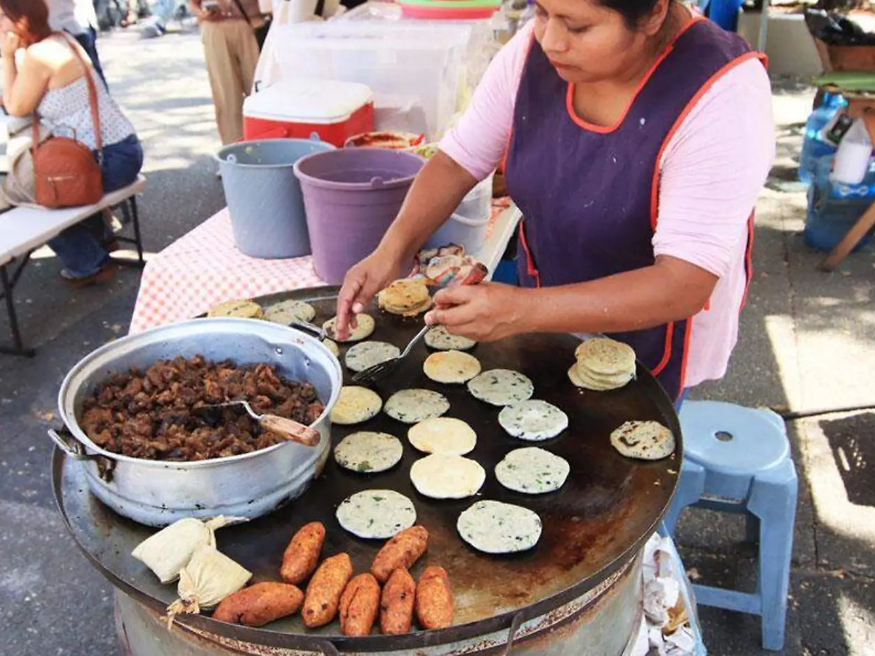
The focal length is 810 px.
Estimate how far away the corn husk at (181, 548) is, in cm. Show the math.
Edge pixels: (162, 583), (238, 517)
True span: about 15.2 cm
Span in the image = sqrt((238 - 162)^2 + (583 - 517)^2) = 101 px
Depth = focal length * true span / span in the image = 810 * 15.2 / 101 = 121.9 cm
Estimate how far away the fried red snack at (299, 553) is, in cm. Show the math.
Edge pixels: (314, 521), (292, 584)
True span: about 10.4 cm
Span in the image = sqrt((314 - 292)^2 + (584 - 521)^2) = 67 px
Depth = focal length * true span / span in the image = 810 * 10.4 / 67 = 125.7 cm
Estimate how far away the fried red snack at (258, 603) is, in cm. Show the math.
Edge pixels: (215, 619), (299, 587)
True span: about 13.0 cm
Span in the image = sqrt((299 - 215)^2 + (619 - 587)^2) = 90 px
Depth = focal length * true span / span in the image = 810 * 13.0 / 90 = 117.0 cm
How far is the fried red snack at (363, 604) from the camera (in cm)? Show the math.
Edge pixels: (365, 572), (354, 636)
True span: about 9.5 cm
Span in the image = sqrt((365 - 354)^2 + (636 - 572)^2) = 65 px
Depth = focal length * true span / span in the image = 810 * 9.5 / 65 = 118.4 cm
